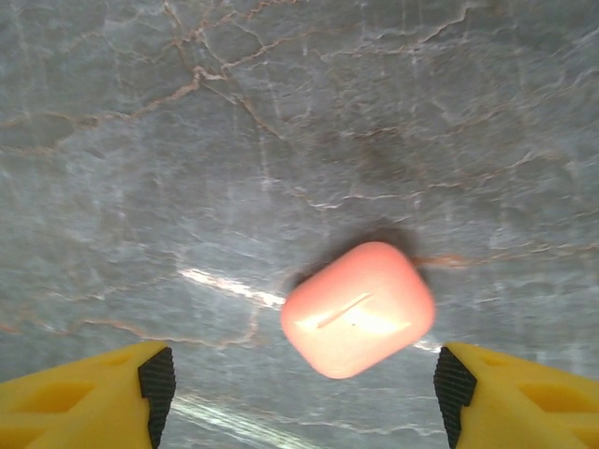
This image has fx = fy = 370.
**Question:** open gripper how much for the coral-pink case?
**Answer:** around 5.8 cm

